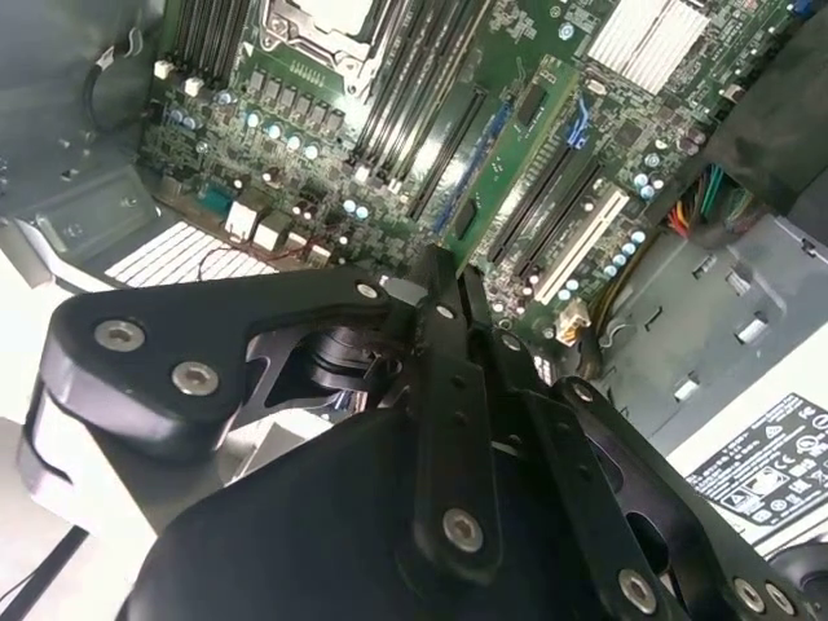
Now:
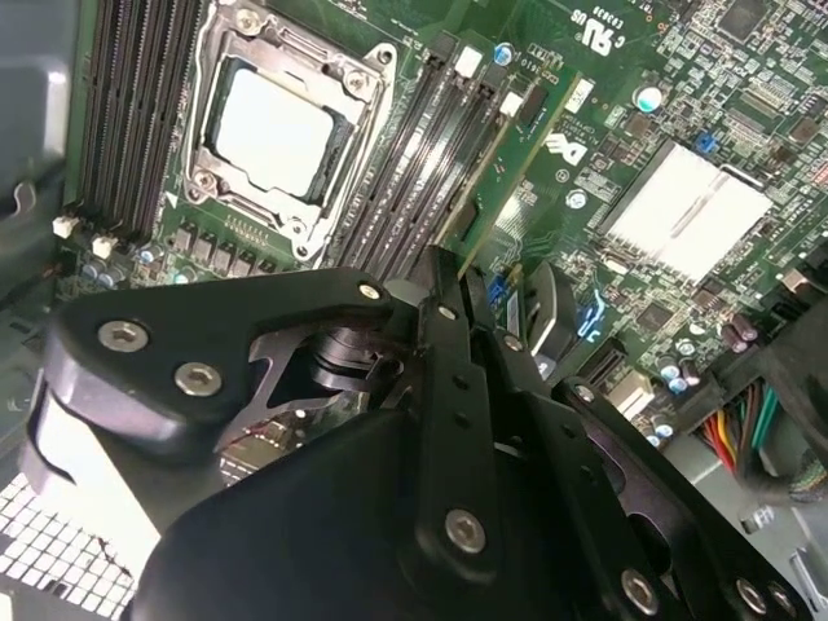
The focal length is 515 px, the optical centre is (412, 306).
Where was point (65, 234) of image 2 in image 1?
[163, 75]
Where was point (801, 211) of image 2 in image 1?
[734, 33]
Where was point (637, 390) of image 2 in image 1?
[614, 194]
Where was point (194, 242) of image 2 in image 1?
[265, 83]
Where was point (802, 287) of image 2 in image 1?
[736, 94]
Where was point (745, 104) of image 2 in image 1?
out of view
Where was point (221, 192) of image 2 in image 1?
[291, 37]
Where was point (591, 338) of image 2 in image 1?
[579, 145]
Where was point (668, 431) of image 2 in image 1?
[641, 237]
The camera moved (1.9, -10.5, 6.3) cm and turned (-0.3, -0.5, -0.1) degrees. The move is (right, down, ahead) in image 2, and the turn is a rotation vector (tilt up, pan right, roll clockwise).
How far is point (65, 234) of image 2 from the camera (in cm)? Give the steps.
Match in image 1: (163, 75)
Lens distortion: small
Without the rotation = (163, 75) rotated by (0.3, 0.5, 0.1) degrees = (168, 72)
Parallax in y = 72 - 234 = -162 px
Pixels from centre = 72 - 306 = -234 px
Depth = (focal length · move down - pixels from centre · move ahead) / parallax = (515 · (-10.5) - (-234) · 6.3) / (-162) = (-5407.5 - (-1474.2)) / (-162) = -3933.3 / (-162) = 24.3 cm
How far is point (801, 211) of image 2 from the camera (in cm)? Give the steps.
Match in image 1: (734, 33)
Lens distortion: small
Without the rotation = (734, 33) rotated by (0.3, 0.5, 0.1) degrees = (742, 29)
Parallax in y = 29 - 211 = -182 px
Pixels from centre = 29 - 306 = -277 px
Depth = (focal length · move down - pixels from centre · move ahead) / parallax = (515 · (-10.5) - (-277) · 6.3) / (-182) = (-5407.5 - (-1745.1)) / (-182) = -3662.4 / (-182) = 20.1 cm
